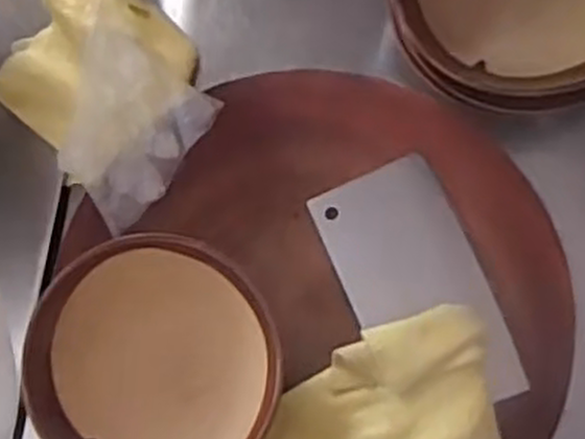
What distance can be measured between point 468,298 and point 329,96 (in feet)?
0.60

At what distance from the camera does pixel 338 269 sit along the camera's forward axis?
0.63 meters

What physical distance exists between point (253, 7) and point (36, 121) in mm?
210

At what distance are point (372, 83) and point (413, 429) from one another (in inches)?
10.28

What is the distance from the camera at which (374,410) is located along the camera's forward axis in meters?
0.59

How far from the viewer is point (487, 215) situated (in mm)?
629

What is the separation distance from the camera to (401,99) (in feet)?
2.15

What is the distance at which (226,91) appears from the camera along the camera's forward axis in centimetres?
65.4

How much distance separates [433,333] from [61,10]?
1.312ft

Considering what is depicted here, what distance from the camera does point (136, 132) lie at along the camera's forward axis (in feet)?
2.14

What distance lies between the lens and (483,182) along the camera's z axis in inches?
25.16

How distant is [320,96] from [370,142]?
2.05 inches

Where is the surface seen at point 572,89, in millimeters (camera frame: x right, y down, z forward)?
(190, -87, 609)

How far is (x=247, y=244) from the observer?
644mm

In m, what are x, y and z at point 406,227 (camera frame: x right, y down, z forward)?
(0.083, 0.007, 0.627)

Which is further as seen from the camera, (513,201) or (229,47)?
(229,47)

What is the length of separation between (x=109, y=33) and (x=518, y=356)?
400mm

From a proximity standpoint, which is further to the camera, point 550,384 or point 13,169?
point 13,169

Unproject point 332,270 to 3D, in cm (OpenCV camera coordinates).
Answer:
(3.0, 3.9, 63.3)

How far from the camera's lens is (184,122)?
64.8 cm
